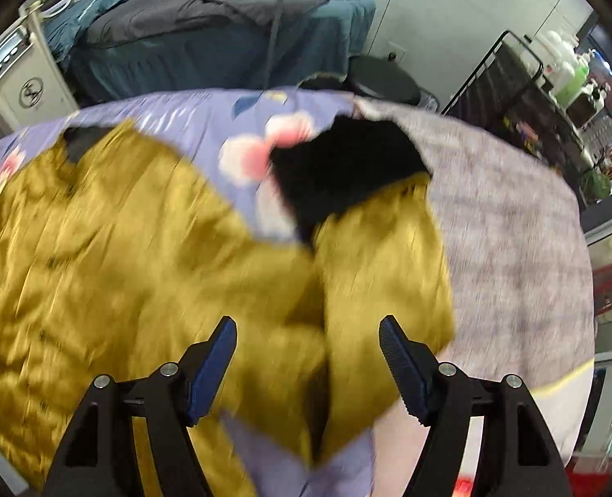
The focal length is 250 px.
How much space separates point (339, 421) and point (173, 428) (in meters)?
0.14

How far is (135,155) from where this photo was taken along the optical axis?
0.723 feet

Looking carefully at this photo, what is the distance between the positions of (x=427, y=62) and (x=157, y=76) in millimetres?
1159

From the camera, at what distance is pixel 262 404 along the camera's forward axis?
16.8 centimetres

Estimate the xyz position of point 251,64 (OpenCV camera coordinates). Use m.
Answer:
(-0.153, -0.523, 0.560)

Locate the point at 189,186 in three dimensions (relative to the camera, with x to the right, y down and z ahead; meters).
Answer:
(-0.118, -0.063, 0.229)

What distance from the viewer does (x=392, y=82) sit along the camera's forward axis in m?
0.78

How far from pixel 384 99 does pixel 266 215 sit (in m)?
0.73

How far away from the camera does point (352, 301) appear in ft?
0.61

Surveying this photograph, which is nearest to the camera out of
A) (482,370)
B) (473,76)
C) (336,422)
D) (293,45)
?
(336,422)

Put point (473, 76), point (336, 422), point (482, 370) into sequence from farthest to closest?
point (473, 76) > point (482, 370) > point (336, 422)

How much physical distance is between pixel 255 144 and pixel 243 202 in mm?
82

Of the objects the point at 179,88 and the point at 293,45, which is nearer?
the point at 293,45

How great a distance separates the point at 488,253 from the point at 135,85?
4.513ft

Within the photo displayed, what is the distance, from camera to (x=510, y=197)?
30.7 centimetres

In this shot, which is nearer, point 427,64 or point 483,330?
point 483,330

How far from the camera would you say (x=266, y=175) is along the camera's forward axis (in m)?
0.29

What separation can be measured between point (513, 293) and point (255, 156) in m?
0.40

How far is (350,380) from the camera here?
0.16 m

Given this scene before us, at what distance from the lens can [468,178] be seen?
31.0cm

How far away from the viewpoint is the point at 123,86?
0.80 metres

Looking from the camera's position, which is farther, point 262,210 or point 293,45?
point 293,45

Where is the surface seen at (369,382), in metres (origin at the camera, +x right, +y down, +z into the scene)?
(0.046, 0.098, 0.161)
